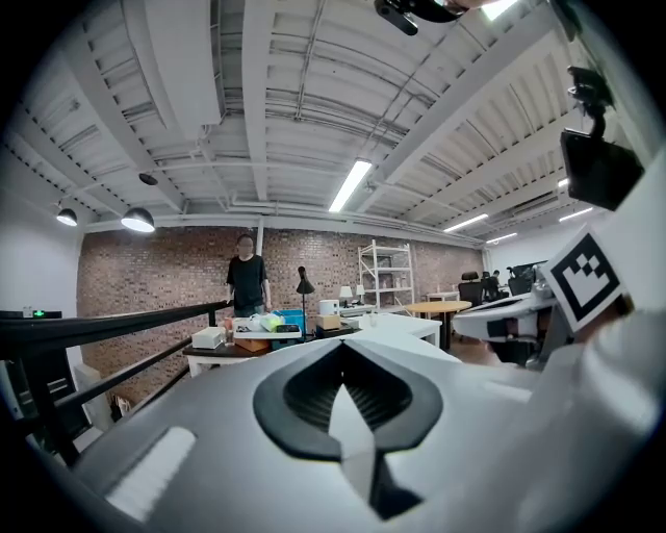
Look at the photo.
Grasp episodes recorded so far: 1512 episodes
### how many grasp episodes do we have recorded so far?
1512 episodes

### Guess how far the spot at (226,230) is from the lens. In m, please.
2.8

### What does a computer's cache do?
It keeps frequently used data close at hand so it can be accessed faster.

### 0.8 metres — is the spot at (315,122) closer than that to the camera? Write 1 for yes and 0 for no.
0

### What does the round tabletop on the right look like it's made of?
Light wood

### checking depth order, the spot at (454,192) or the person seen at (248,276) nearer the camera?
person seen at (248,276)

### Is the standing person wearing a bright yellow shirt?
No, the shirt is black.

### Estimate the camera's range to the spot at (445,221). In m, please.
4.4

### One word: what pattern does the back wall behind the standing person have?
Brick

